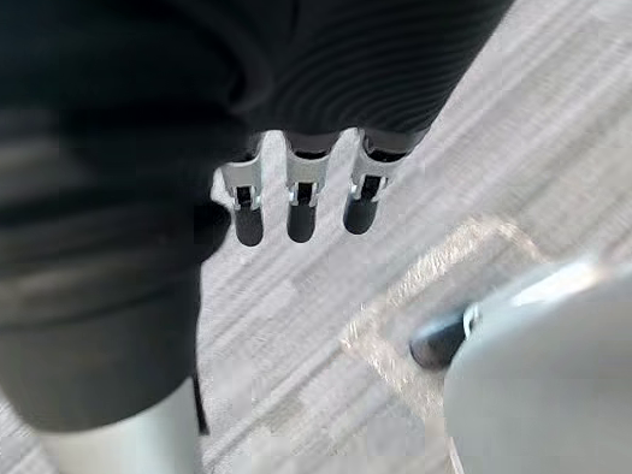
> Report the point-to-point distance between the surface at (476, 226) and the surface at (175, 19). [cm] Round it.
58 cm
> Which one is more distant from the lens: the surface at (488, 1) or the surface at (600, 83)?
The surface at (600, 83)
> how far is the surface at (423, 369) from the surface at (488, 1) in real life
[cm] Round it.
54 cm
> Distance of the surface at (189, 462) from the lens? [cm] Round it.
6 cm
